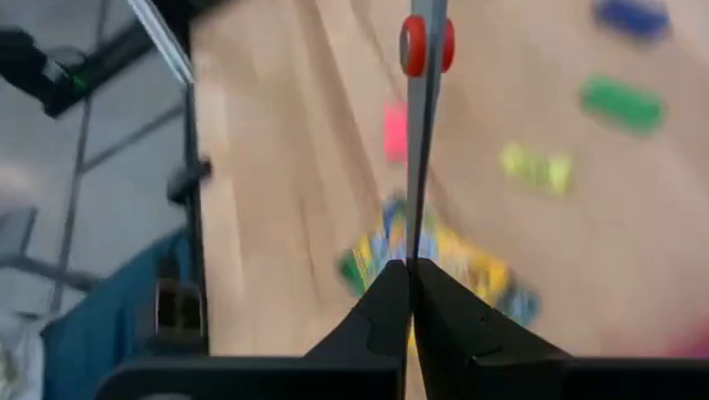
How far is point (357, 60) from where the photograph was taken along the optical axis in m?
0.385

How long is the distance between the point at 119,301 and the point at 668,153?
2.343ft

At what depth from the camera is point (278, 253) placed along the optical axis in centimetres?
34.0

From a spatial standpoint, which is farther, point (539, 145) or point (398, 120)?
point (398, 120)

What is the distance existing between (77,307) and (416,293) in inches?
30.18

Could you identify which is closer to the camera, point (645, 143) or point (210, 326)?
point (645, 143)

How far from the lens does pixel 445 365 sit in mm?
70

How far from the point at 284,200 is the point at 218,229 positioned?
76 millimetres

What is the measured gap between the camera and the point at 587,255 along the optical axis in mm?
234

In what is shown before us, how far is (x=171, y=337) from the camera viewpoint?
0.307 meters

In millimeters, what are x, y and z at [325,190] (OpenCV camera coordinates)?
(-24, -8, 342)

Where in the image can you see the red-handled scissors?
(426,44)

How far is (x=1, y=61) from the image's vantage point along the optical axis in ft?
1.779

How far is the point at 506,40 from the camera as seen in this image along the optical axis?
31.8 cm

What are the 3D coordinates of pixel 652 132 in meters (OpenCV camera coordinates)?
(0.189, -0.043, 0.243)

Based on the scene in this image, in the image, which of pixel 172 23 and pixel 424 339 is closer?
pixel 424 339

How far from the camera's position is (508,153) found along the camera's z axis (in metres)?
0.277

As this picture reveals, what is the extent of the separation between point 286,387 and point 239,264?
33.6 cm
